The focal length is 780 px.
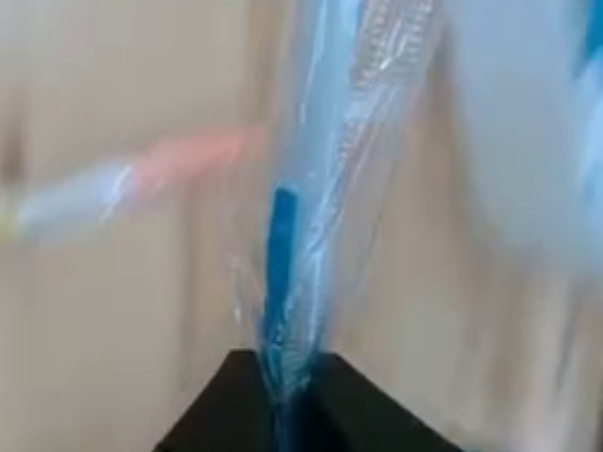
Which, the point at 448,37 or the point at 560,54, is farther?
the point at 448,37

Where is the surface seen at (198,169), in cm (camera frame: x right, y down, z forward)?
(-3.2, -1.7, 23.8)

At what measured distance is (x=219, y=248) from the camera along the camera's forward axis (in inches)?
9.92

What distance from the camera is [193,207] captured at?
24.3cm

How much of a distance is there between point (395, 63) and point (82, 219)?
0.404 feet

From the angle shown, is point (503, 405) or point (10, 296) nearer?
point (10, 296)

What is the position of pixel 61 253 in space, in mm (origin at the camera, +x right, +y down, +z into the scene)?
(-70, 8, 220)

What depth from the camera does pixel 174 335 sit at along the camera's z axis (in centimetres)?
24.9

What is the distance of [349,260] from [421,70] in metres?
0.072

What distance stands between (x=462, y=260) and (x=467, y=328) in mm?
31

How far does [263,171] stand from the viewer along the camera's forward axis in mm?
254

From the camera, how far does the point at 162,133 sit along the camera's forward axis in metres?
0.231

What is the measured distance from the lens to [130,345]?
0.240 m

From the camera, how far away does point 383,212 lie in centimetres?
29.1

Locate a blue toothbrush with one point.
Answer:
[320, 99]

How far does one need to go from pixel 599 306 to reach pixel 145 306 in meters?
0.237

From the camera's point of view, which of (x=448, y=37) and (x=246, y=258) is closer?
(x=246, y=258)

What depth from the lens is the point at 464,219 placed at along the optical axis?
0.316 m
